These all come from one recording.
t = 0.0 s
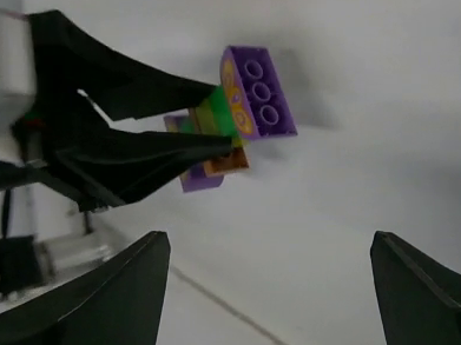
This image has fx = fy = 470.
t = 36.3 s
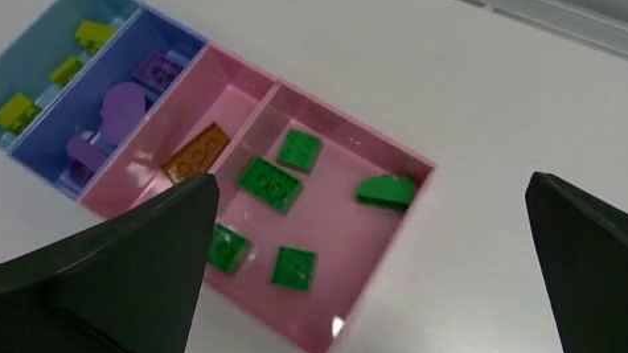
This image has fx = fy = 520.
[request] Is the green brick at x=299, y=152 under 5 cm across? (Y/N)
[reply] Y.
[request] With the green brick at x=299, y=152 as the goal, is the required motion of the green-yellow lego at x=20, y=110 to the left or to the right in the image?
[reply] Right.
